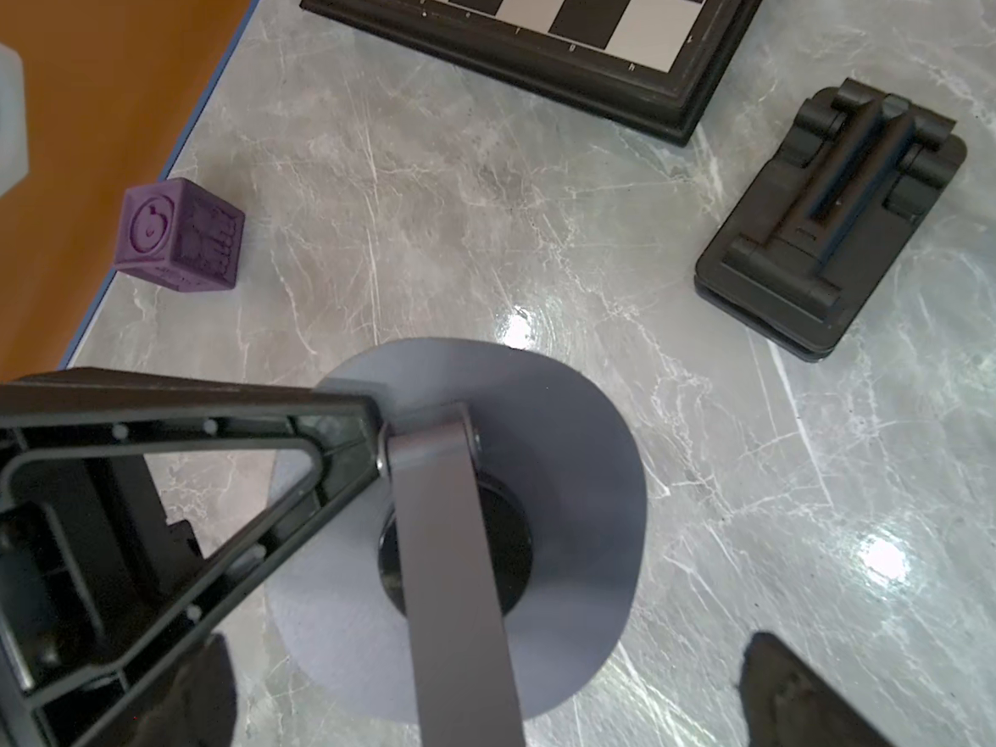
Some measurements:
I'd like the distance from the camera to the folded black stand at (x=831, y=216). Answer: 24.9 centimetres
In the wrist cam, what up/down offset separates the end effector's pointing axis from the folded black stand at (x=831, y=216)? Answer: 2.1 centimetres up
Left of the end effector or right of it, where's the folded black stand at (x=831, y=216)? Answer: Right
